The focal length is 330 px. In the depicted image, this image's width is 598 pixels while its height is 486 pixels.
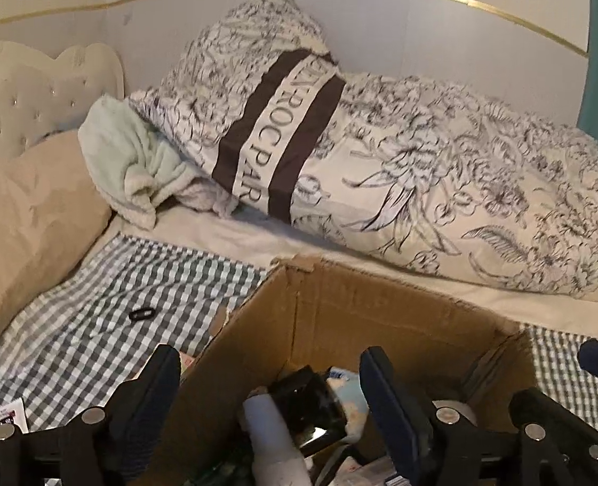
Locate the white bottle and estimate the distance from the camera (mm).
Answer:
[276, 456], 217 mm

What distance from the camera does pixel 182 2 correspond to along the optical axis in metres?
1.05

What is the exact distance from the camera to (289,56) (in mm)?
514

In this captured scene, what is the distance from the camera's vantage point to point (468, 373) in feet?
0.87

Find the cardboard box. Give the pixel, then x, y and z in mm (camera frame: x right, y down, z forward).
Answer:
(388, 323), at (80, 70, 279)

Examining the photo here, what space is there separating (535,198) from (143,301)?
0.67 metres

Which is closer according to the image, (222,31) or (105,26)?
(222,31)

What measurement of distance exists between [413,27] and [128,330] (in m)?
1.20

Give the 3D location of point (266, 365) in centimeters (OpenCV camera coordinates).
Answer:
(-2.9, 11.4, 29.2)

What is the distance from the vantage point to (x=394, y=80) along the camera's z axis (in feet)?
2.31

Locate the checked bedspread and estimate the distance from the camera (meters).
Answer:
(89, 328), 0.353 meters

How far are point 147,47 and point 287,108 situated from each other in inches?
47.63

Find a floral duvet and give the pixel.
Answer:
(468, 184)

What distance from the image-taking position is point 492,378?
24.0 centimetres

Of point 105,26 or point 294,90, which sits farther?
point 105,26

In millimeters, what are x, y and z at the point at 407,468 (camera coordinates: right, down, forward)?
(30, 56, 67)

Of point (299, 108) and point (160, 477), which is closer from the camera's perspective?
point (160, 477)

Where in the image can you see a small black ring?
(141, 315)

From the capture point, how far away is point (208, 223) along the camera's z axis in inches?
23.65

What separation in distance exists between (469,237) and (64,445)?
51.2cm

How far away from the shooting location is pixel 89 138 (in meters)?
0.53

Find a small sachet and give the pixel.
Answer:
(7,419)

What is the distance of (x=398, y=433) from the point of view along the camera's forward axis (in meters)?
0.08
